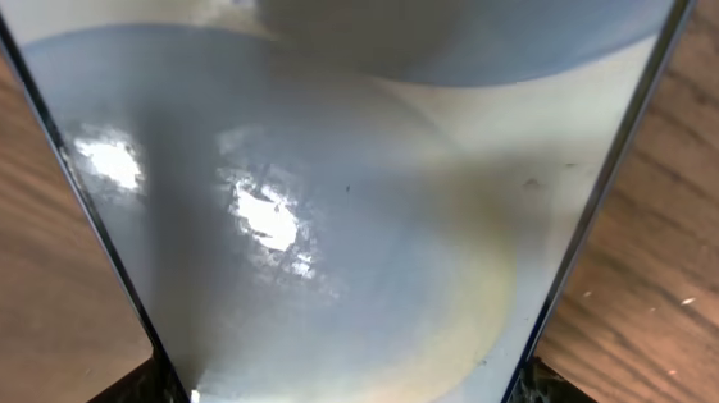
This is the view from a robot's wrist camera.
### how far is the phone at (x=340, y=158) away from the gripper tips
Roughly 5.2 centimeters.

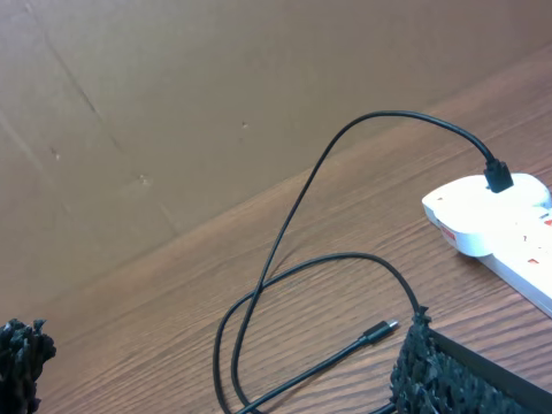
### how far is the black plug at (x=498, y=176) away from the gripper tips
Roughly 27.1 centimeters.

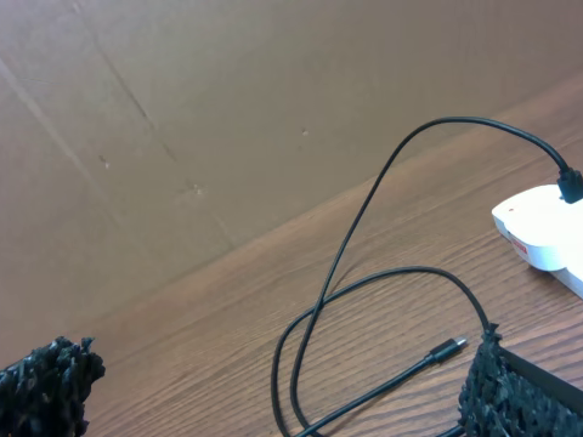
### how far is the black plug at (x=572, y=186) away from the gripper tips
Roughly 27.1 centimeters.

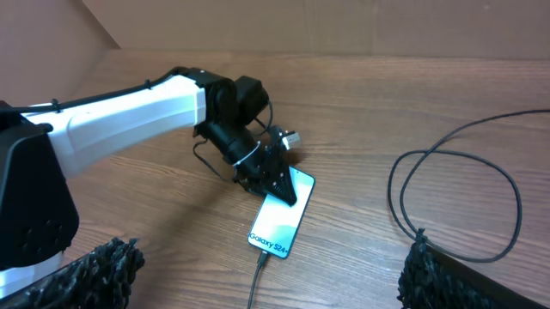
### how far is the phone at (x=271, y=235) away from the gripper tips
Roughly 41.2 centimeters.

